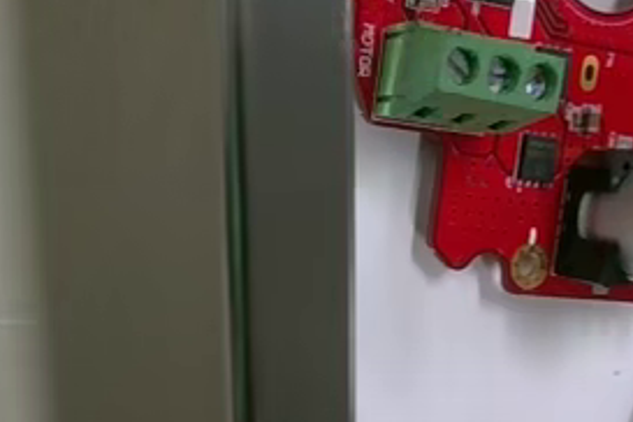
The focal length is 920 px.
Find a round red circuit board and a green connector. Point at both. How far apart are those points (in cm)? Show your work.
Round red circuit board: at (627, 82), depth ≈ 11.8 cm
Green connector: at (423, 75), depth ≈ 10.2 cm
Gap in the image plane ≈ 2.9 cm
Depth gap = 11.8 − 10.2 = 1.6 cm
Total distance = √(gap in the image plane² + depth gap²) = √(2.9² + 1.6²) = 3.3 cm
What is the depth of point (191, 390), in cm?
11.3
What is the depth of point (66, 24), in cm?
9.7
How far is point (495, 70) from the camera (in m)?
0.105
